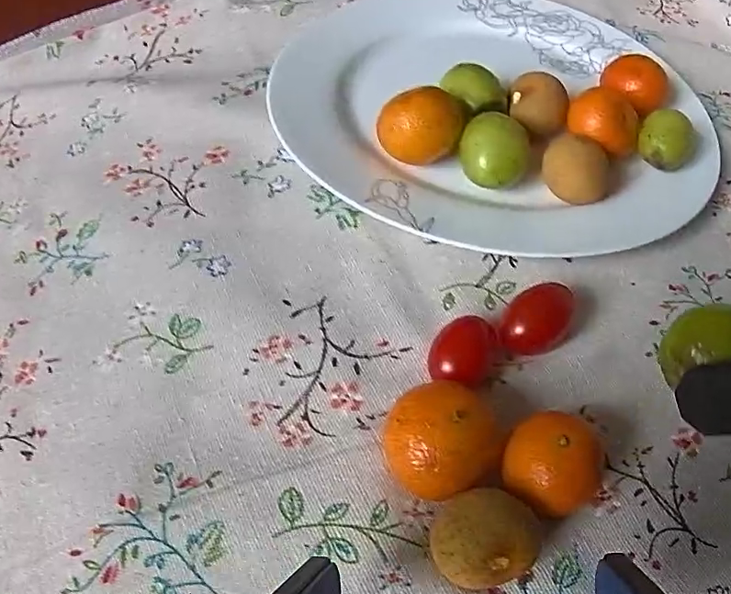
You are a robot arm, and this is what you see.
Query: Need to know the nearer one: the spot at pixel (106, 232) or the spot at pixel (26, 50).
Result: The spot at pixel (106, 232).
Query: between the spot at pixel (251, 72) and the spot at pixel (509, 560) which is further from camera
Result: The spot at pixel (251, 72).
Query: Looking at this photo, what's the depth of the spot at pixel (555, 188)?
Result: 25.7 centimetres.
Query: I'd like to know which is nearer the camera: the spot at pixel (342, 95) or the spot at pixel (439, 420).
Result: The spot at pixel (439, 420).
Query: Quick check: how far is the spot at pixel (251, 72) from the spot at pixel (439, 420)?
Result: 21.5 centimetres.
